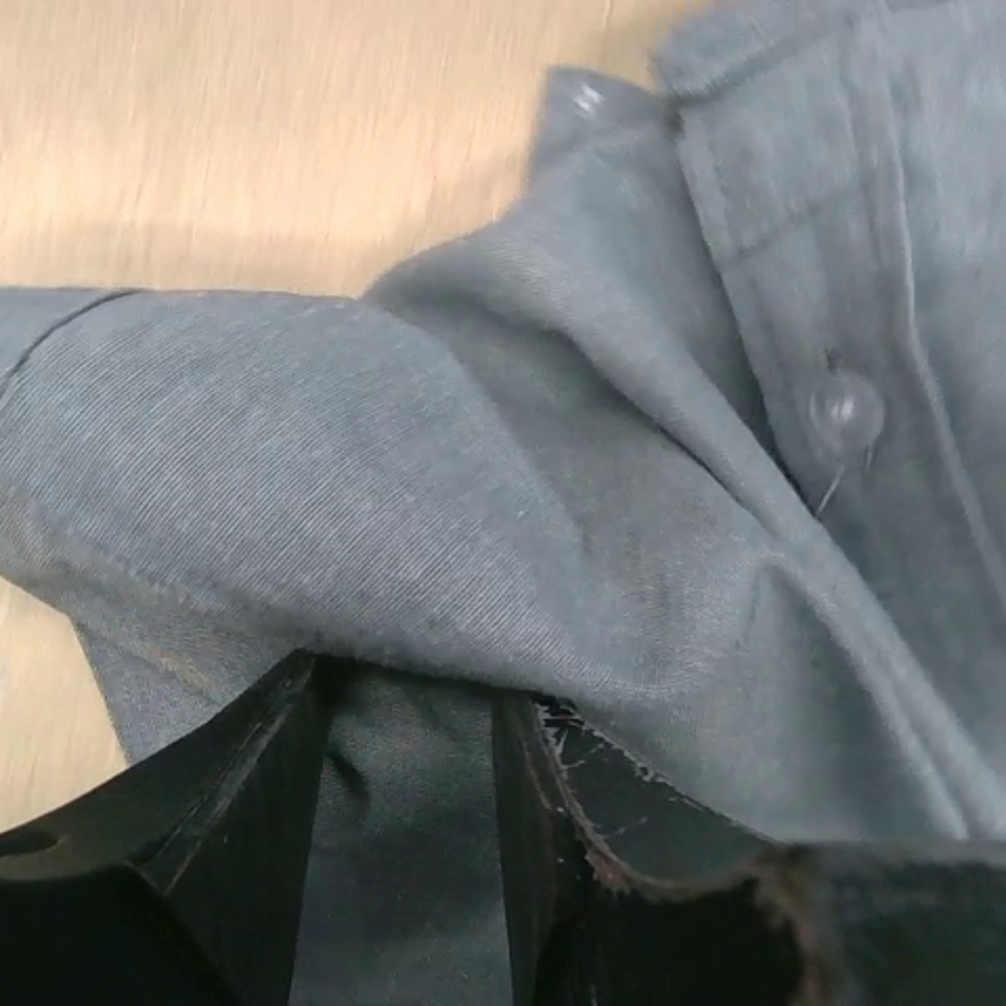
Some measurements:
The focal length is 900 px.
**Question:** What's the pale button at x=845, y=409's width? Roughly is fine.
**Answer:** ~1 cm

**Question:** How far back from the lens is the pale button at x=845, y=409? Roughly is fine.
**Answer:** ~14 cm

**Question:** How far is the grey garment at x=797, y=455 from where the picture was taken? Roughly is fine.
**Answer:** ~15 cm

